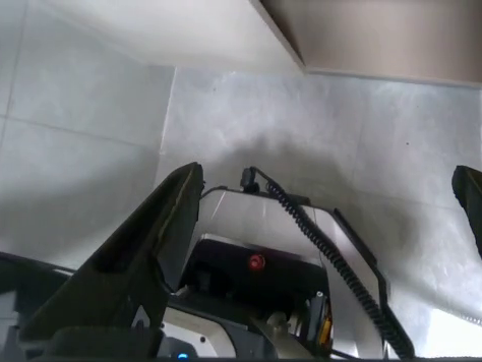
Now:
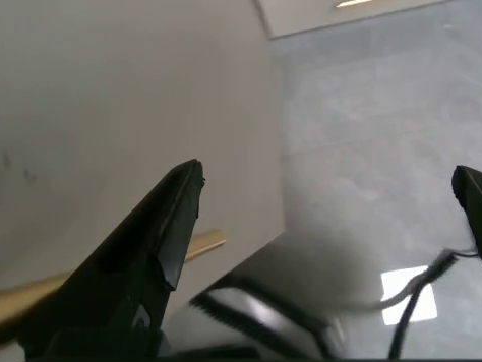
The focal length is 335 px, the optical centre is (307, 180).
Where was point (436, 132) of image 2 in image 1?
out of view
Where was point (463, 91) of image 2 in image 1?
out of view
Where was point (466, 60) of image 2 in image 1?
out of view
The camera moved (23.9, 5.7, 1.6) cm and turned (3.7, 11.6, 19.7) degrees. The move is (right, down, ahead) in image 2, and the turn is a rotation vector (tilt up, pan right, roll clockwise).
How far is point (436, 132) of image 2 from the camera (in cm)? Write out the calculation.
In image 1: out of view, so can't triangulate
Estimated depth ≈ 71.8 cm
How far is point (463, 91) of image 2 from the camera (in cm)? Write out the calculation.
In image 1: out of view, so can't triangulate
Estimated depth ≈ 71.2 cm
